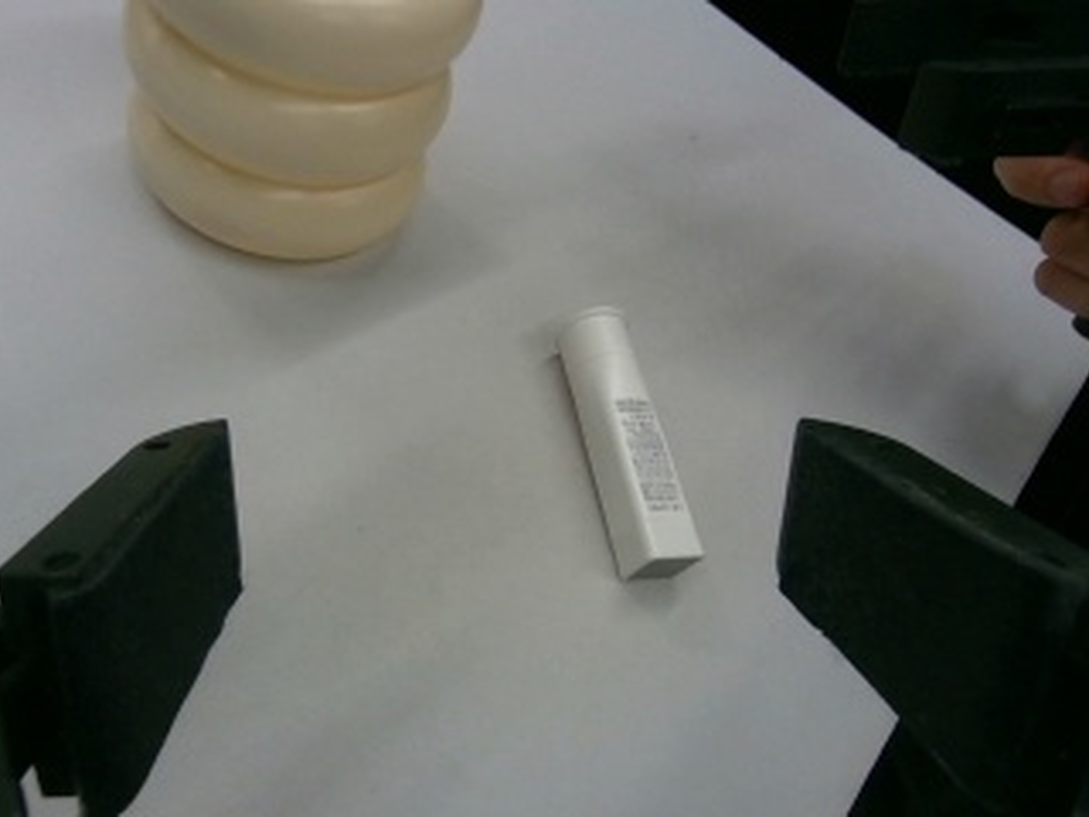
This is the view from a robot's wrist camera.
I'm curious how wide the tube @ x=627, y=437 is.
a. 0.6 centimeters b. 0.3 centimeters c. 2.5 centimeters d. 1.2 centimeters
c
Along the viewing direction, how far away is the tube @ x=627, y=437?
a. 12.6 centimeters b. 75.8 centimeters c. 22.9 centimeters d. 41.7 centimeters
c
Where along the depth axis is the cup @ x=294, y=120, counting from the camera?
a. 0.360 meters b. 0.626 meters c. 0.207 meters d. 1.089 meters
c
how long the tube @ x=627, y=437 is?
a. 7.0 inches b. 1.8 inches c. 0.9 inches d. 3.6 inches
d
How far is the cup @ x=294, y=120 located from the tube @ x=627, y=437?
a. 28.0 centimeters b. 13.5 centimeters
b
